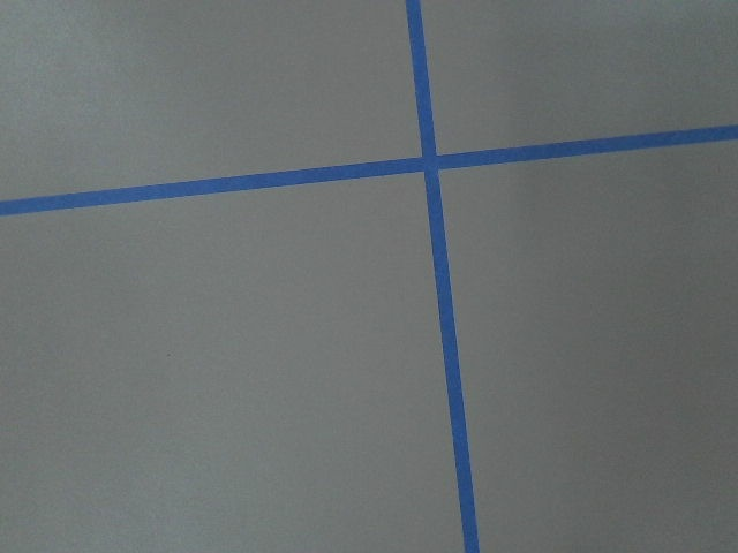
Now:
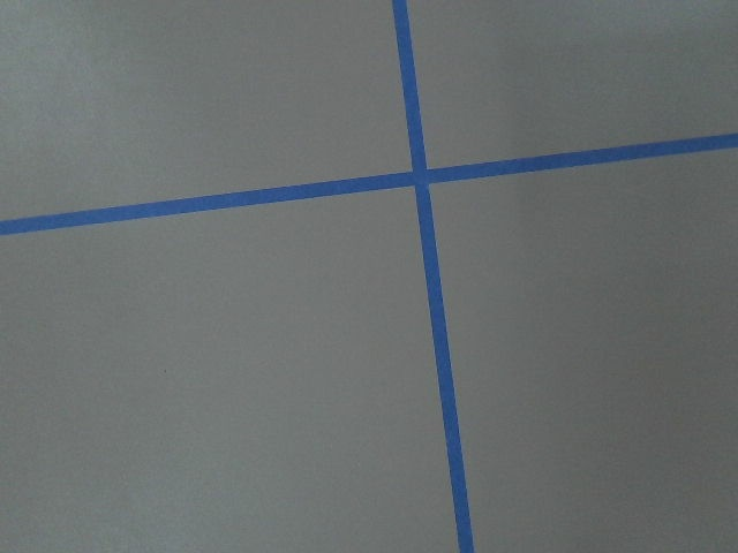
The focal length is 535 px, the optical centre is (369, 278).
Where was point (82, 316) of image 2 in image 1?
[85, 299]
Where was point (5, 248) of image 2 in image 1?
[6, 229]
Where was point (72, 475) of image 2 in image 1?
[73, 460]
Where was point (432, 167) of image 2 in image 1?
[442, 153]
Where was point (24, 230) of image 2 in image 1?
[27, 211]
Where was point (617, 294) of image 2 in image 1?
[624, 283]
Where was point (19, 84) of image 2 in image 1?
[22, 62]
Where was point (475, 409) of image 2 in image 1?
[481, 397]
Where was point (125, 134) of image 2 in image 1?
[130, 114]
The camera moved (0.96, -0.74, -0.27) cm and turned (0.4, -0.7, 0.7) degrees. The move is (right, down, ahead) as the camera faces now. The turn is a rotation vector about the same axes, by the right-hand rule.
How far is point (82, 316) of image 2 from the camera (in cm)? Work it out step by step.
Match in image 1: (85, 299)
Lens distortion: small
Without the rotation = (85, 299) rotated by (-0.4, 0.7, -0.7) degrees = (94, 306)
Shift in x = 94 − 82 = 12 px
Pixels from centre = 94 − 369 = -275 px
Depth = (focal length × move right − pixels from centre × move ahead) ÷ shift = (535 × 0.96 − (-275) × (-0.27)) ÷ 12 = (513.6 − 74.25) ÷ 12 = 439.35 ÷ 12 = 36.6 cm
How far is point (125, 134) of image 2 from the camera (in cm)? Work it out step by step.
Match in image 1: (130, 114)
Lens distortion: small
Without the rotation = (130, 114) rotated by (-0.4, 0.7, -0.7) degrees = (136, 122)
Shift in y = 122 − 134 = -12 px
Pixels from centre = 122 − 278 = -156 px
Depth = (focal length × move down − pixels from centre × move ahead) ÷ shift = (535 × (-0.74) − (-156) × (-0.27)) ÷ (-12) = (-395.9 − 42.12) ÷ (-12) = -438.02 ÷ (-12) = 36.5 cm
